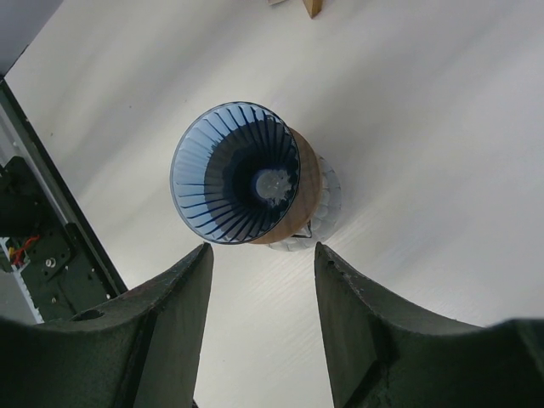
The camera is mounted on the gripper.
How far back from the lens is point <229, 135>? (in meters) 0.248 m.
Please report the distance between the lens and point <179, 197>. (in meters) Somewhere near 0.236 m.
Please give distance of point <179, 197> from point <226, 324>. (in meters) It's about 0.208 m.
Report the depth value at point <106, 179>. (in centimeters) Somewhere near 46.3 cm.
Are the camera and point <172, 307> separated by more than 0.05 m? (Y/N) Y
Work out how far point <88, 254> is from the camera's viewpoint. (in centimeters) Estimated at 46.3 cm.
